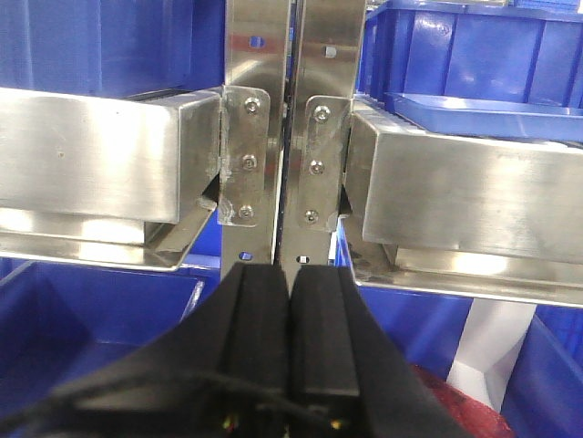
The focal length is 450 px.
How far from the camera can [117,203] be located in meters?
0.246

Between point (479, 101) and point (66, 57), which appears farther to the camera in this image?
point (479, 101)

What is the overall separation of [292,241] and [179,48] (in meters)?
0.361

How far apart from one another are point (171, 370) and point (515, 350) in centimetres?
100.6

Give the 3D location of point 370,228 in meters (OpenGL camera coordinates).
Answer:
(0.051, -0.017, -0.253)

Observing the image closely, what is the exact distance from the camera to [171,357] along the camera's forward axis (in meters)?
0.074

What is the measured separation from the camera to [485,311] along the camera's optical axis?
915mm

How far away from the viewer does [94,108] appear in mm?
234

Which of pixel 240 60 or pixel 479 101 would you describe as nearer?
pixel 240 60

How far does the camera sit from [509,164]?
0.811 ft

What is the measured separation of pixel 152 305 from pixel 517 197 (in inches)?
30.58

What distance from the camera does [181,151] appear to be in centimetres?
24.4

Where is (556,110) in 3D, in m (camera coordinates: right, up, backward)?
(0.393, 0.125, -0.648)

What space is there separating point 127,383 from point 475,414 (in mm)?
958

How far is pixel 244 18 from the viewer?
0.351 meters

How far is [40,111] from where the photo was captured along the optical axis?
9.25 inches

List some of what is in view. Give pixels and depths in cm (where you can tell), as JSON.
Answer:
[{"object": "bolted uprights", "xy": [255, 141], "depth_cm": 37.2}, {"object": "blue tray", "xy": [482, 114]}]
